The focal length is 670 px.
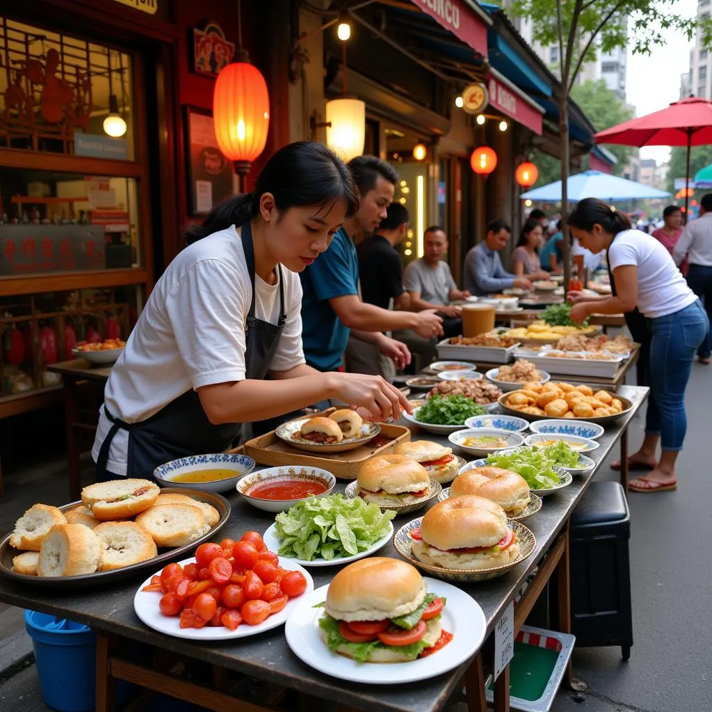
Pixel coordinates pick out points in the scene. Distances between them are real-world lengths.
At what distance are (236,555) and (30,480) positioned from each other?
13.6ft

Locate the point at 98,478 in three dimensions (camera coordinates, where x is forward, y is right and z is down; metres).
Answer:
(2.55, -0.98, 0.47)

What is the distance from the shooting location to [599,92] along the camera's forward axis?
142 ft

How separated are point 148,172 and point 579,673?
4.91 metres

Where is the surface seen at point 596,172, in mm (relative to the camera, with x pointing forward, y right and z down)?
(14875, 5338, -4059)

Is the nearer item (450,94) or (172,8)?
(172,8)

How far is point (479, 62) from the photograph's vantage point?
8.17 m

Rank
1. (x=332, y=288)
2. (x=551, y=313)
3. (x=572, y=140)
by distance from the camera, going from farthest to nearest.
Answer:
(x=572, y=140)
(x=551, y=313)
(x=332, y=288)

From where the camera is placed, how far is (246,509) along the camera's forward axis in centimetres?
227

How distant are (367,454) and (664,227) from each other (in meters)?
12.5

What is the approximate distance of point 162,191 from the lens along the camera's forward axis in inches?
226

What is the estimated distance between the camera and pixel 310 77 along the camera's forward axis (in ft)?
23.4

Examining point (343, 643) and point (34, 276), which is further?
point (34, 276)

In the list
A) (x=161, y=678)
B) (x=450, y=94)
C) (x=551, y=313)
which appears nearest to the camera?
(x=161, y=678)

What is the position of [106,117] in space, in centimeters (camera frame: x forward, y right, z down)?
(544, -202, -193)

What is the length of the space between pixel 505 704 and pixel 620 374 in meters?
2.74

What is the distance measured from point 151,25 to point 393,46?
14.0ft

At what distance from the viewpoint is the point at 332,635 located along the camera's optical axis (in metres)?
1.46

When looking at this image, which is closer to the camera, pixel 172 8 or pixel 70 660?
pixel 70 660

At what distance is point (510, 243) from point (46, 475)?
14264mm

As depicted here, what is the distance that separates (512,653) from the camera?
6.56ft

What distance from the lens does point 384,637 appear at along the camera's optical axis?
1.42 meters

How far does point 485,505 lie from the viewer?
1.90 metres
